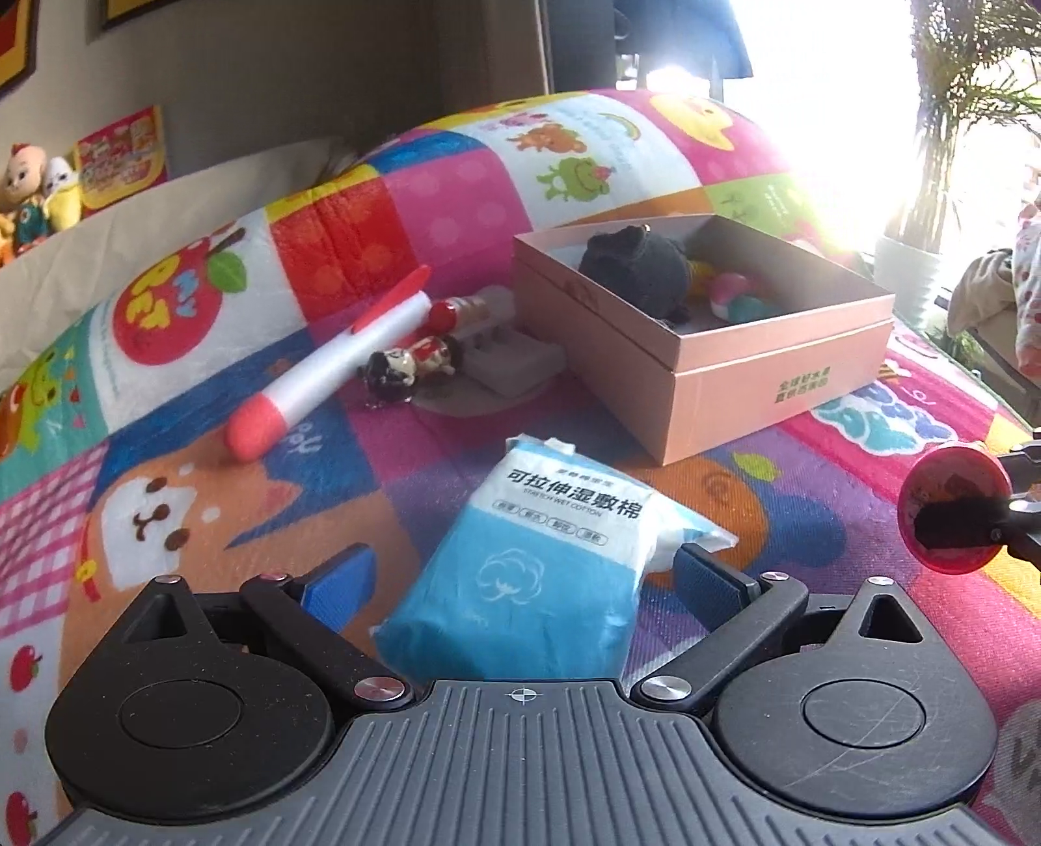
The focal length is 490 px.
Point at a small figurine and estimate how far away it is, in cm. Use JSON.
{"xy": [392, 374], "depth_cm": 27.8}
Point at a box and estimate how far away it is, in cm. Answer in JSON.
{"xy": [684, 395], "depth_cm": 20.7}
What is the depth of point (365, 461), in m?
0.246
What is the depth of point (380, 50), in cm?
86.0
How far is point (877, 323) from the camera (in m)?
0.243
